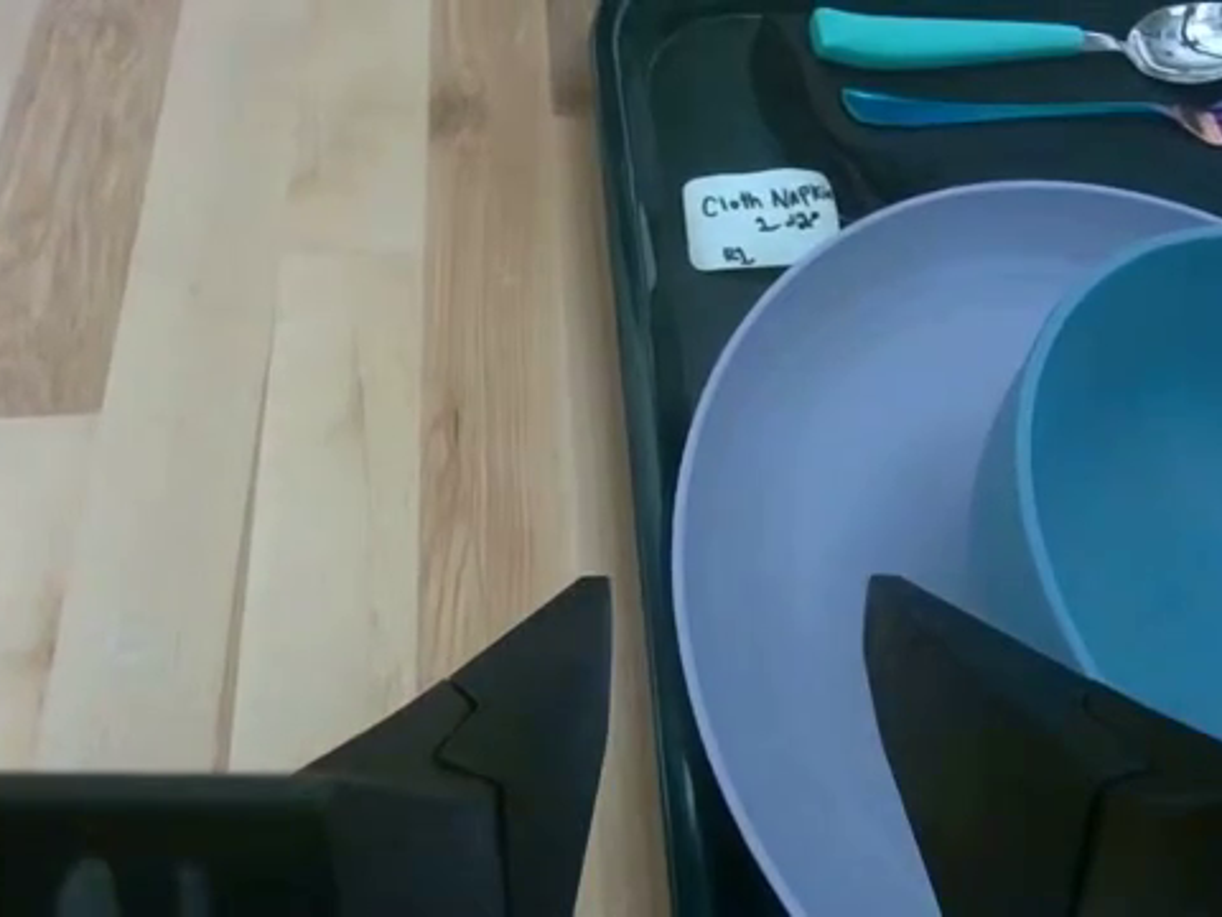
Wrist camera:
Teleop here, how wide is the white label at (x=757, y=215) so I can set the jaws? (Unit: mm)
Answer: 51
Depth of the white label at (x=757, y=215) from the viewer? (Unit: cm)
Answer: 27.0
